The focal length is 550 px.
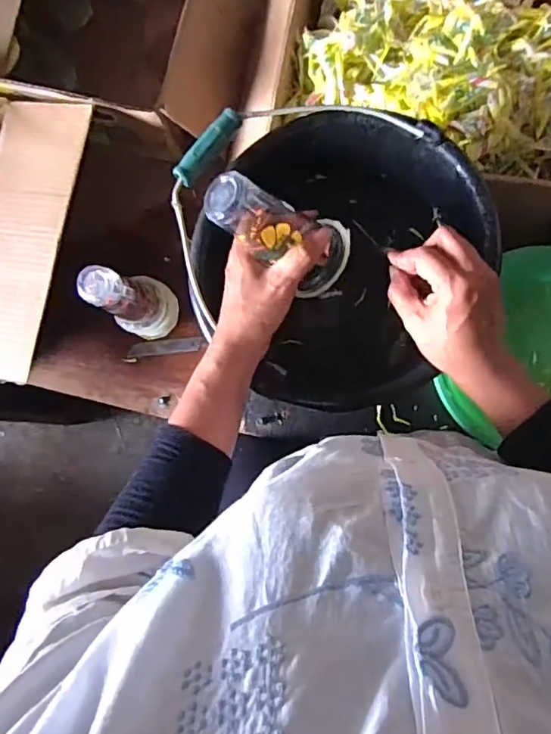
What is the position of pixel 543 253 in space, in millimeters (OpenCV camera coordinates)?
(313, -133, 644)

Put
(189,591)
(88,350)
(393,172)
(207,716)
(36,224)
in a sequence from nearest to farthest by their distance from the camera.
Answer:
(207,716) → (189,591) → (393,172) → (36,224) → (88,350)

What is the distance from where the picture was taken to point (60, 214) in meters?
0.625

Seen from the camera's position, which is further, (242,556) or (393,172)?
(393,172)

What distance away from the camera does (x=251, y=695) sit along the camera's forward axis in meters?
0.200

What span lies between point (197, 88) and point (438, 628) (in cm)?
63.4

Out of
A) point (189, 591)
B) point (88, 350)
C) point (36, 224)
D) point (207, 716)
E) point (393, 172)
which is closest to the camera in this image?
point (207, 716)

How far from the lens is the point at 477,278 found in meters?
0.416

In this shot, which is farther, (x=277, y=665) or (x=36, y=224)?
(x=36, y=224)

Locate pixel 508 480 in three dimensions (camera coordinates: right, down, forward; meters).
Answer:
(0.116, 0.056, 0.275)

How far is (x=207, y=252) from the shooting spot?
49.2cm

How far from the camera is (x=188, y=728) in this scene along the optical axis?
19.6 cm

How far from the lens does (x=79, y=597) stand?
13.71 inches

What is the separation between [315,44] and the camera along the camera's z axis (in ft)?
2.000

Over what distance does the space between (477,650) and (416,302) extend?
0.290m

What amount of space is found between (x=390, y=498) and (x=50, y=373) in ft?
1.881

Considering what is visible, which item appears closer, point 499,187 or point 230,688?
point 230,688

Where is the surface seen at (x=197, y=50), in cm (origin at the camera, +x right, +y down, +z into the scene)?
(-9.1, -36.8, 63.9)

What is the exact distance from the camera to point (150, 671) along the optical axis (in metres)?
0.212

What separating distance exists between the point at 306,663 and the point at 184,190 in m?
0.397

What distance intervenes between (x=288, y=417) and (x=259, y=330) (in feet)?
0.923

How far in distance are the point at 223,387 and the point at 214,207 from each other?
0.447ft

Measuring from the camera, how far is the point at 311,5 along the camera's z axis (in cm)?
64.7
